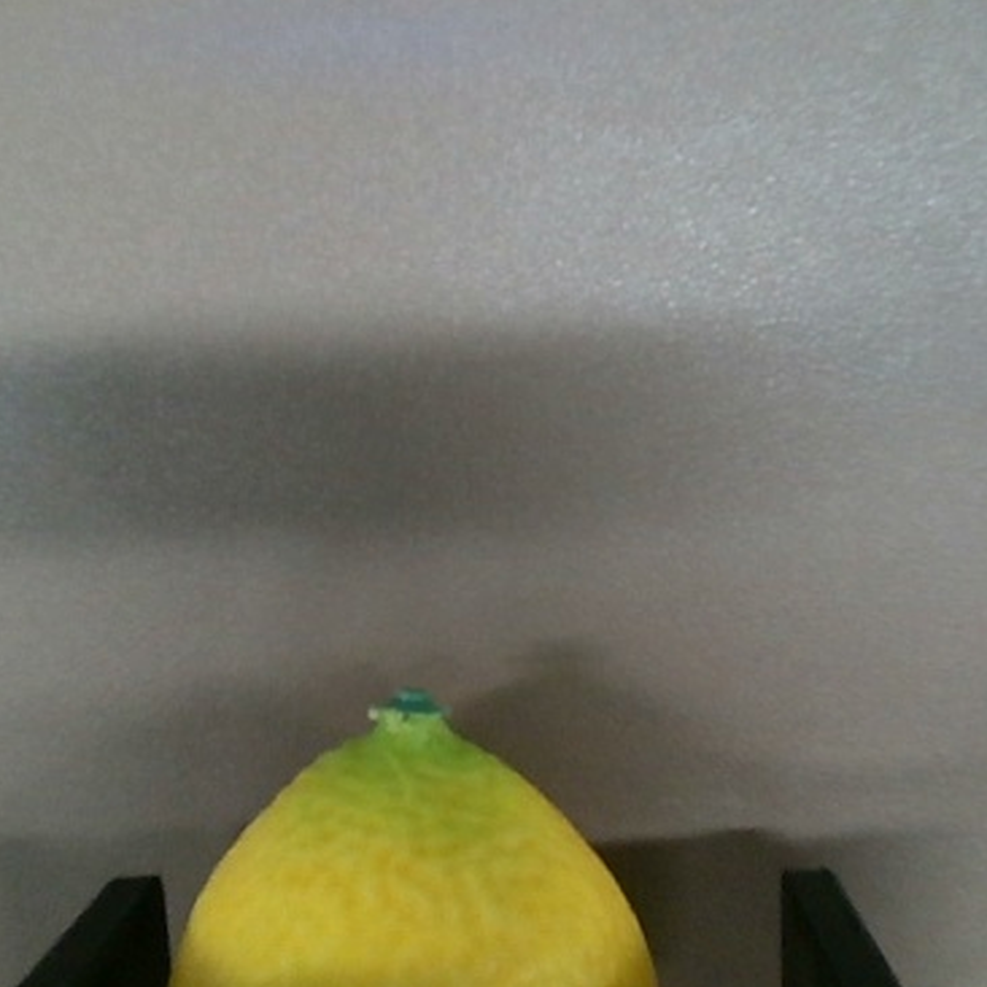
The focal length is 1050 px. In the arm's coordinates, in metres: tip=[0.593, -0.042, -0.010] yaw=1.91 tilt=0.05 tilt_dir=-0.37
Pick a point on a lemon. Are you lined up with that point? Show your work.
Lemon: pixel (408, 964)
Spot straight below the gripper: (477, 888)
Offset right in the image ≈ -0.002 m
Offset up in the image ≈ 0.022 m (as if seen from straight overhead; perspective puts the point's pixel below the landing spot)
Image right, in the arm's axes = (cos(yaw), sin(yaw)) = (cos(1.91), sin(1.91)) = (-0.333, 0.943)
Image up, in the arm's axes = (-sin(yaw), cos(yaw)) = (-0.943, -0.333)
Move = offset right × image right + offset up × image up = -0.002 × (-0.333, 0.943) + 0.022 × (-0.943, -0.333) = (-0.020, -0.009) m
New position = tip + move = (0.593, -0.042) + (-0.020, -0.009) = (0.573, -0.051) m
Length of the move = √((-0.020)² + (-0.009)²) = 0.022 m
Lined up (within 0.02 m)? 0.022 ≥ 0.02, so no
